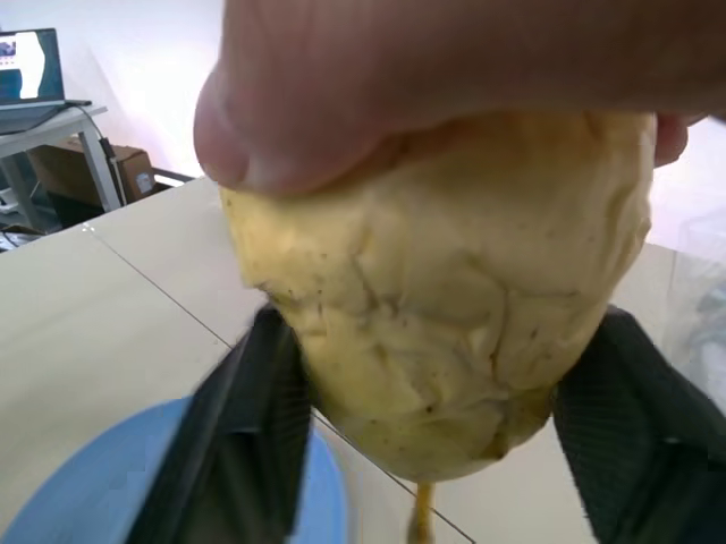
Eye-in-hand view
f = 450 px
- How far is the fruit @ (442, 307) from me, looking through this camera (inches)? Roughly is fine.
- 2 in
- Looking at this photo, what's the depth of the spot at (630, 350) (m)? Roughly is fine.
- 0.07 m
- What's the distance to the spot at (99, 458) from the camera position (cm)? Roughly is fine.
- 30 cm
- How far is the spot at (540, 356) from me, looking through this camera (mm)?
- 63 mm
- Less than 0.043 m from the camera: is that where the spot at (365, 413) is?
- no
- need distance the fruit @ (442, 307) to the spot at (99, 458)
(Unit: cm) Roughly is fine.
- 33 cm
